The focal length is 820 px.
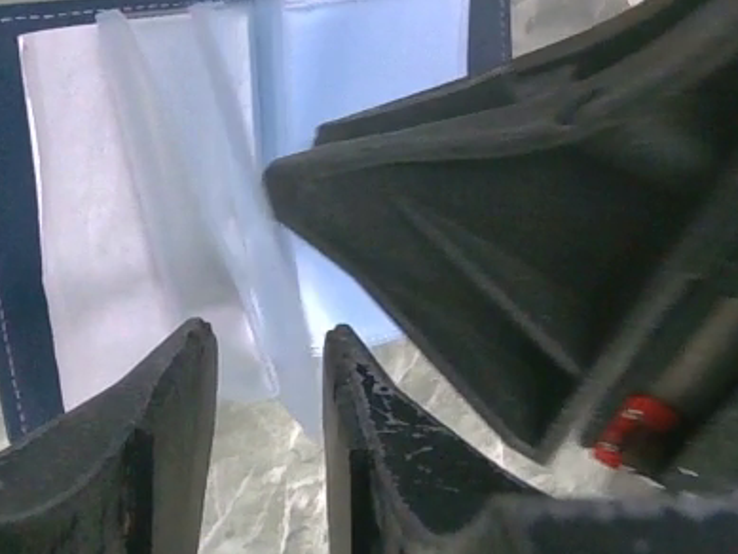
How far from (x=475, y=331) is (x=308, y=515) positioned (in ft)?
0.417

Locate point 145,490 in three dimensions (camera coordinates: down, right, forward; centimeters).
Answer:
(2.1, -2.2, 8.0)

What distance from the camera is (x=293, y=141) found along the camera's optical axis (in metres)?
0.221

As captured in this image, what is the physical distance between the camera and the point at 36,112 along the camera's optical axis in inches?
7.24

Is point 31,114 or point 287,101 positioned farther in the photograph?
point 287,101

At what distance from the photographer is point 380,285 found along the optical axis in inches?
6.61

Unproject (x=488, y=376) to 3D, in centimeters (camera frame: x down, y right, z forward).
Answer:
(1.9, 2.2, 15.7)

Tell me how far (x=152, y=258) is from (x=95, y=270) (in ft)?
0.049

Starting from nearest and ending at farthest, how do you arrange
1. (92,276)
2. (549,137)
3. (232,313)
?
(549,137) < (92,276) < (232,313)

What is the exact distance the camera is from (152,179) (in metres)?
0.203

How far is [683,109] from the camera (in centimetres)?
11.2

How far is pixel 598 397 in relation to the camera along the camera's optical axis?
0.462 feet

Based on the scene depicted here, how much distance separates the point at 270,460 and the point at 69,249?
9.1 centimetres

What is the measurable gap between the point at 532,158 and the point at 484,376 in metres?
0.044

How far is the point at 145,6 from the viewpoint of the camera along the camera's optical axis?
19.0 centimetres

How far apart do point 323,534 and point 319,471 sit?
2.3 centimetres

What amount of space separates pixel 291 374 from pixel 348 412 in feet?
0.479

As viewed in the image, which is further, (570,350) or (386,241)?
(386,241)

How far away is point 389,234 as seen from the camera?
6.36 inches

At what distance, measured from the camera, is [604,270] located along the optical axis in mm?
138

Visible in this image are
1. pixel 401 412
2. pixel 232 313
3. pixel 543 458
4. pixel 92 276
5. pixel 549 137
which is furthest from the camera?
pixel 232 313

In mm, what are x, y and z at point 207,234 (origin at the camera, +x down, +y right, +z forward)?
(-11, -43, 216)

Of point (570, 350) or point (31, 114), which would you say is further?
point (31, 114)
